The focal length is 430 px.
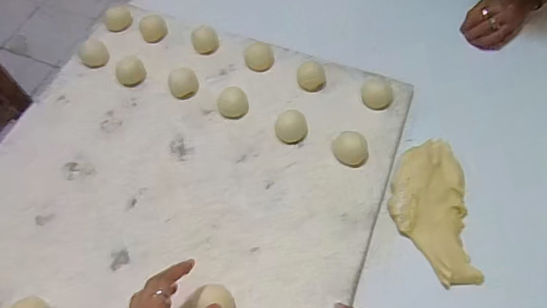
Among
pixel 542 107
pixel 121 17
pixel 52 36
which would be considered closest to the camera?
pixel 542 107

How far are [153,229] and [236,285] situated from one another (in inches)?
5.62

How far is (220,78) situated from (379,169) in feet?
1.00

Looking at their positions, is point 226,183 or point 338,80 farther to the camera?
point 338,80

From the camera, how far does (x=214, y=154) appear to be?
26.10 inches

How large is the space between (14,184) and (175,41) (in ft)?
1.19

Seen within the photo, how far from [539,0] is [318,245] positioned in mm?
587

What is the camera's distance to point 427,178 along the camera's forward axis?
622 millimetres

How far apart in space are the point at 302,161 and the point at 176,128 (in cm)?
21.0

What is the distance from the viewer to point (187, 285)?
1.792 ft

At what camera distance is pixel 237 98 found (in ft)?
2.30

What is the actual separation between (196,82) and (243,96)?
8.7cm

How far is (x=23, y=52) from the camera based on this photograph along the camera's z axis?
6.849ft

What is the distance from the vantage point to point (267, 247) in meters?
0.58

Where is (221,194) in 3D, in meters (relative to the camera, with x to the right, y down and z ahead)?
(-0.077, 0.059, 0.629)

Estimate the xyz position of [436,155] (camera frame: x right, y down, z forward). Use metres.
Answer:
(0.243, 0.002, 0.645)

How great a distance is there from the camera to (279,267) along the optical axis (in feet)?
1.87

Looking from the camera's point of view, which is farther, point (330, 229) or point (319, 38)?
point (319, 38)

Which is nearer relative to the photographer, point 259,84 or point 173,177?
point 173,177

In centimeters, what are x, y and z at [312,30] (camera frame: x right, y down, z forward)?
(7.8, -24.9, 85.5)

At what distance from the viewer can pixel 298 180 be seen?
0.64 meters

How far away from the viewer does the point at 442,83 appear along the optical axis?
30.08 inches

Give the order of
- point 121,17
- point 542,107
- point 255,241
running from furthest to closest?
point 121,17
point 542,107
point 255,241
